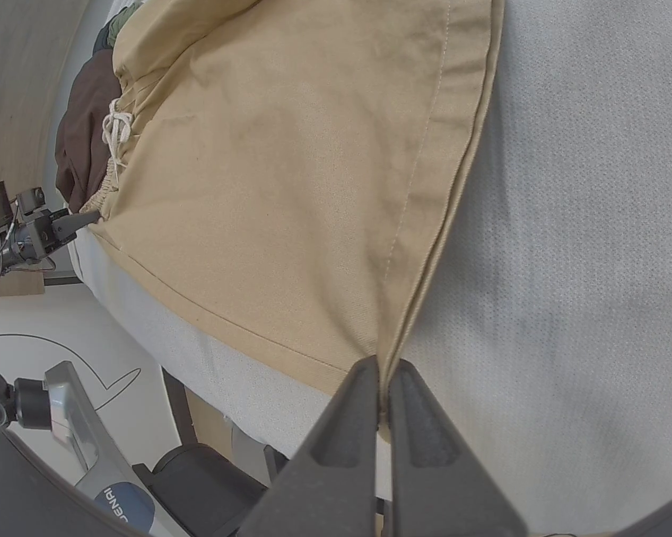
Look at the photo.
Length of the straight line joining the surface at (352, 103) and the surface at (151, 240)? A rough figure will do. ~0.22 m
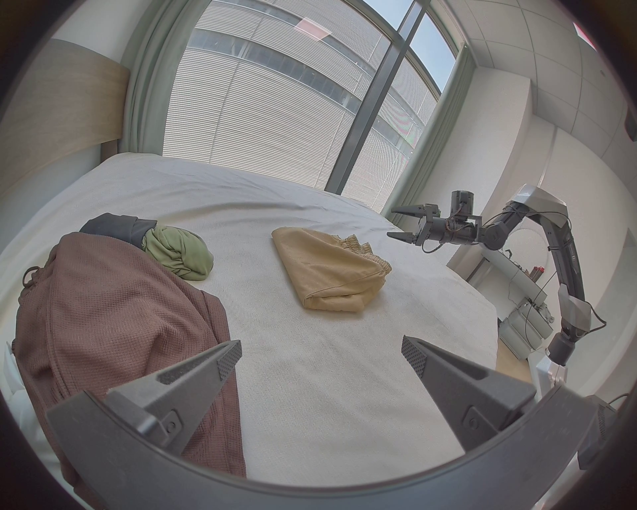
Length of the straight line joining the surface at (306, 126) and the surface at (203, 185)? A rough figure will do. ~0.98 m
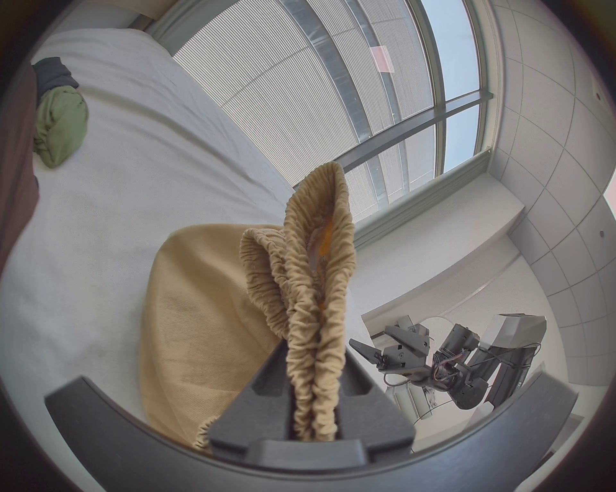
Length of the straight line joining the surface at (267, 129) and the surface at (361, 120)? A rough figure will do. ~0.76 m
